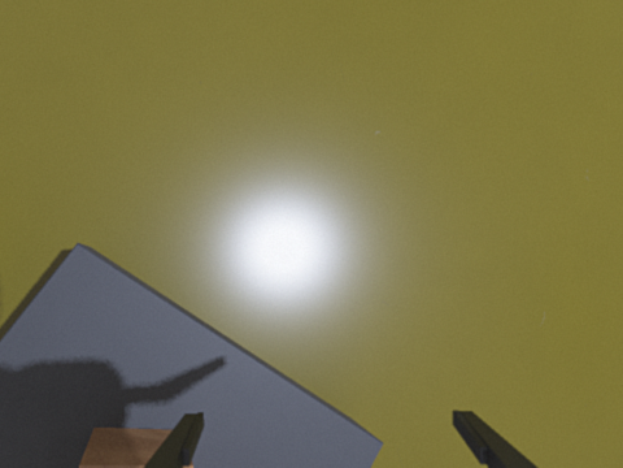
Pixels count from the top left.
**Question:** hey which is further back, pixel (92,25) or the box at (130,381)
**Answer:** Pixel (92,25), by depth.

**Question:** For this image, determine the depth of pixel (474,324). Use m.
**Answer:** It's 0.374 meters away.

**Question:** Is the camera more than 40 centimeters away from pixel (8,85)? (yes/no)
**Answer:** No

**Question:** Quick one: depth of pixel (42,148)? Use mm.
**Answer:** 272 millimeters from the camera.

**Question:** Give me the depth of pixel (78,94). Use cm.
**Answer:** 28.2 centimeters or so.

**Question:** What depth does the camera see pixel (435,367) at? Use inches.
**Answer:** 14.1 inches or so.

